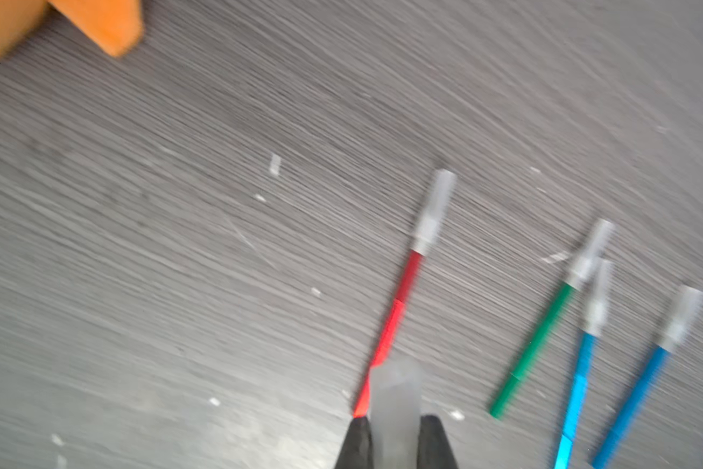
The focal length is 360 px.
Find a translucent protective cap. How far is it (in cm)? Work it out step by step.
Location: (430, 219)
Opposite edges: (418, 252), (449, 171)
Size in pixels = √((449 - 418)² + (252 - 171)²) = 87 px
True size ≈ 4.8 cm
Distance = focal length · true size / size in pixels = 360 · 4.8 / 87 = 19.9 cm
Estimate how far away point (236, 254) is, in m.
0.187
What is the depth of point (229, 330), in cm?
18.7
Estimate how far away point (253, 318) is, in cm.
19.0
